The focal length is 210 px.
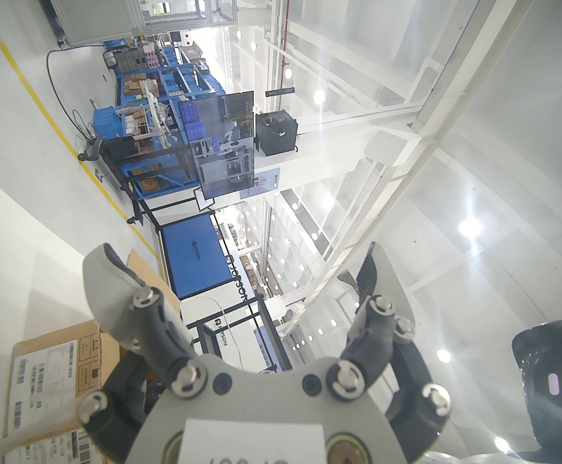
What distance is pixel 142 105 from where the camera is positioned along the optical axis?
9.098 feet

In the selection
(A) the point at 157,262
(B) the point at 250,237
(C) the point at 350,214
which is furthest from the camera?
(B) the point at 250,237

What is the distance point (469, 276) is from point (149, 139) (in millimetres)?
5646

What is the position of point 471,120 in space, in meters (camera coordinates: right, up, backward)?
(3.802, 2.167, -3.634)

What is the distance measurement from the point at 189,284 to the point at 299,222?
339.0 cm

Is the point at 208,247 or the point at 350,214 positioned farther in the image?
the point at 350,214

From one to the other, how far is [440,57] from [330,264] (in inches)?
183.54

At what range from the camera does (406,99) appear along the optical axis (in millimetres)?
3922

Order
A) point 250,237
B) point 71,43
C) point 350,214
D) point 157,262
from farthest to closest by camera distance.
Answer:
point 250,237 → point 350,214 → point 157,262 → point 71,43

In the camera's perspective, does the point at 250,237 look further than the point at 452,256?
Yes

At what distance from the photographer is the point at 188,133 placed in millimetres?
2334

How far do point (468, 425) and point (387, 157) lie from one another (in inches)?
217.10

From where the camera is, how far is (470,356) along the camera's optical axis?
3591 millimetres

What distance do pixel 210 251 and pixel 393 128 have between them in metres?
4.239

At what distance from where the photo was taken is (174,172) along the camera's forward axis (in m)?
2.975

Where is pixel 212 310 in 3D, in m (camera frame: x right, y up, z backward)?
(-0.845, -1.134, -3.169)

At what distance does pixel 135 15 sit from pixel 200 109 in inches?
52.24

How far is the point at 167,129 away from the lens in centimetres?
273.5

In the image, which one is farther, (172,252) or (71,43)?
(172,252)

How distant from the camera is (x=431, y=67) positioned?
142.68 inches

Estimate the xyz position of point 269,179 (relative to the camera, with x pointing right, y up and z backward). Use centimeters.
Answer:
(2.4, 104.8, -394.4)

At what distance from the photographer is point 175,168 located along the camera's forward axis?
276.6 cm

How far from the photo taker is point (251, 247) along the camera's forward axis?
18.710ft
